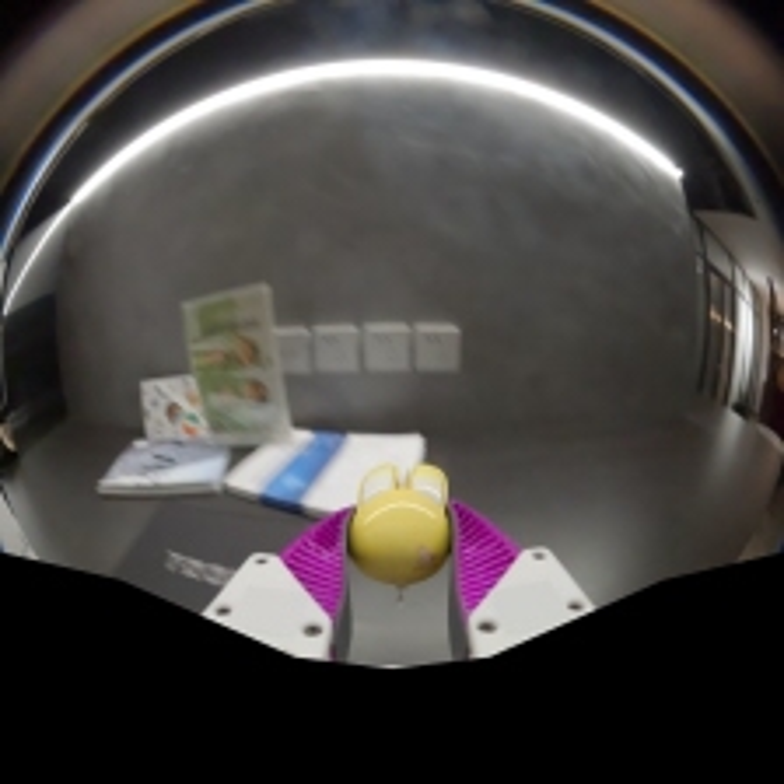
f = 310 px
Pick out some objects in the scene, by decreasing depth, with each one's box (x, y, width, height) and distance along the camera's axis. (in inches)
white wall socket: [413, 322, 49, 49]; 24.0 in
white wall socket: [364, 322, 49, 49]; 23.9 in
white wall socket: [312, 326, 48, 48]; 23.9 in
white wall socket: [276, 326, 36, 48]; 23.7 in
small white illustrated card: [140, 374, 70, 67]; 23.4 in
green picture book: [182, 284, 108, 160]; 20.5 in
white and blue towel: [224, 430, 203, 88]; 18.6 in

